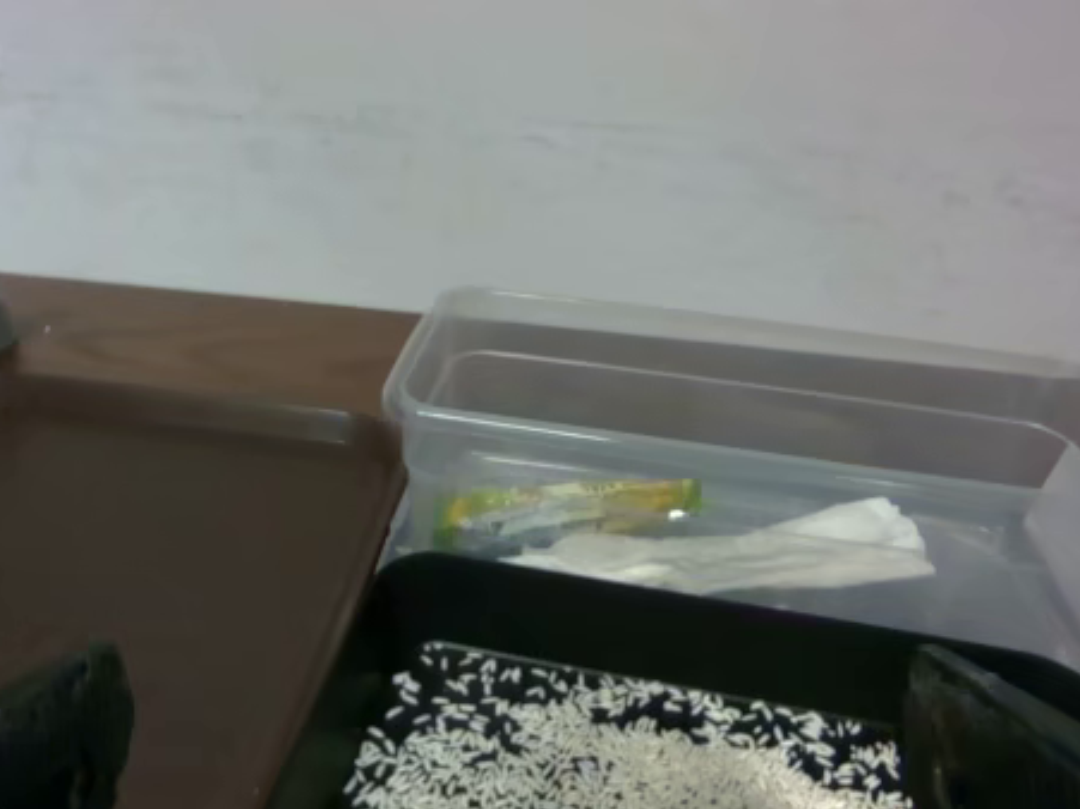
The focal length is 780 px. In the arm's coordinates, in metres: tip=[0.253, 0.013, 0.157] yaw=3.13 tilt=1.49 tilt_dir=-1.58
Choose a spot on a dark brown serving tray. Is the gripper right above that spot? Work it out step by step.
Dark brown serving tray: pixel (17, 518)
Where the gripper would land: below the picture
Error right in the picture: about -0.228 m
Error up in the picture: about 0.231 m
Picture right, in the arm's axes = (cos(yaw), sin(yaw)) = (cos(3.13), sin(3.13)) = (-1.000, 0.012)
Picture up, in the arm's axes = (-sin(yaw), cos(yaw)) = (-0.012, -1.000)
Move = error right * picture right + error up * picture up = -0.228 * (-1.000, 0.012) + 0.231 * (-0.012, -1.000) = (0.225, -0.234) m
New position = tip + move = (0.253, 0.013) + (0.225, -0.234) = (0.478, -0.221) m
Distance to move = sqrt(0.225^2 + (-0.234)^2) = 0.325 m
Lined up (within 0.02 m)? 0.325 >= 0.02, so no
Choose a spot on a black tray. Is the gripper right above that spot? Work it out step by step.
Black tray: pixel (726, 647)
Where the gripper would land: below the picture
Error right in the picture: about 0.091 m
Error up in the picture: about 0.158 m
Picture right, in the arm's axes = (cos(yaw), sin(yaw)) = (cos(3.13), sin(3.13)) = (-1.000, 0.012)
Picture up, in the arm's axes = (-sin(yaw), cos(yaw)) = (-0.012, -1.000)
Move = error right * picture right + error up * picture up = 0.091 * (-1.000, 0.012) + 0.158 * (-0.012, -1.000) = (-0.093, -0.157) m
New position = tip + move = (0.253, 0.013) + (-0.093, -0.157) = (0.160, -0.144) m
Distance to move = sqrt((-0.093)^2 + (-0.157)^2) = 0.182 m
Lined up (within 0.02 m)? 0.182 >= 0.02, so no
